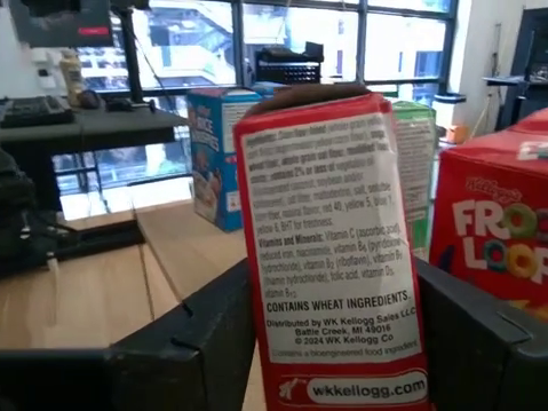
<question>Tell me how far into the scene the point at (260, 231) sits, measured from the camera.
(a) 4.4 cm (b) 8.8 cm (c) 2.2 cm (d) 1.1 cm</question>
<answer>b</answer>
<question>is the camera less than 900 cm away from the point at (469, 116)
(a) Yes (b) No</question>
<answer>a</answer>
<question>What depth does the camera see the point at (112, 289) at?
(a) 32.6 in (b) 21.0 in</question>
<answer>b</answer>
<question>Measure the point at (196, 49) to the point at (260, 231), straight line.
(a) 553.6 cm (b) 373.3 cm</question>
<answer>b</answer>
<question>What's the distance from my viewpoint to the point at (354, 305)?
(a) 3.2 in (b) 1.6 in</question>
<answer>a</answer>
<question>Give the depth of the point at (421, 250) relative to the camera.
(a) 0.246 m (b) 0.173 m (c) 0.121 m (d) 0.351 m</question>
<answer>a</answer>
